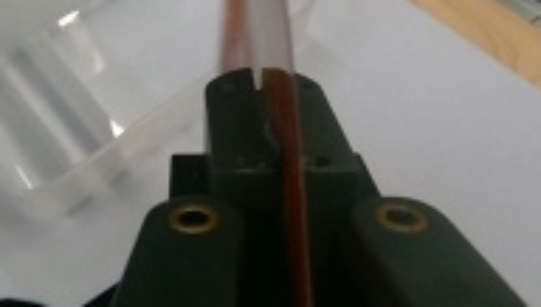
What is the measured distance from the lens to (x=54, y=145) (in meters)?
0.374

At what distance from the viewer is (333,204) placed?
0.268 feet

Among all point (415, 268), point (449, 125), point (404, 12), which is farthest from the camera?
point (404, 12)

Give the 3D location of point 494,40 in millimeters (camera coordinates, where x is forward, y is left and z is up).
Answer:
(452, -159, 82)

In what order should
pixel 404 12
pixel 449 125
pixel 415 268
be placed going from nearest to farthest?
pixel 415 268
pixel 449 125
pixel 404 12

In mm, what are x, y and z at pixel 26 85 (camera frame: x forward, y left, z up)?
(393, 164, 45)

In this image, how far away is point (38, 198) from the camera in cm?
31.5

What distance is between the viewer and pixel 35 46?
0.407m

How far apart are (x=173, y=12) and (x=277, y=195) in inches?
14.51

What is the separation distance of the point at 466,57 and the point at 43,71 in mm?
284

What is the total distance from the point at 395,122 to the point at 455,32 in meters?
0.109

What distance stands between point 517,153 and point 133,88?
0.241 metres

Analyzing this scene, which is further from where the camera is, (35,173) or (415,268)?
(35,173)

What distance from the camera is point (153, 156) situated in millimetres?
372

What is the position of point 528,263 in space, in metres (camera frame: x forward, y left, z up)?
(0.353, -0.137, -0.058)

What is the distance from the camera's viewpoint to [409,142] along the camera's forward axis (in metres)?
0.385

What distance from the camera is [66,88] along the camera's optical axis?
15.49 inches

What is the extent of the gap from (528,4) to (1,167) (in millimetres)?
1212

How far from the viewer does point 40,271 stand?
0.337 m

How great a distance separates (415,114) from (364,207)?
0.329 m

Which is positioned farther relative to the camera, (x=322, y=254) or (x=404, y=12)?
(x=404, y=12)

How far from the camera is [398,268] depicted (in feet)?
0.219

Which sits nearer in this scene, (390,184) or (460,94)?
(390,184)
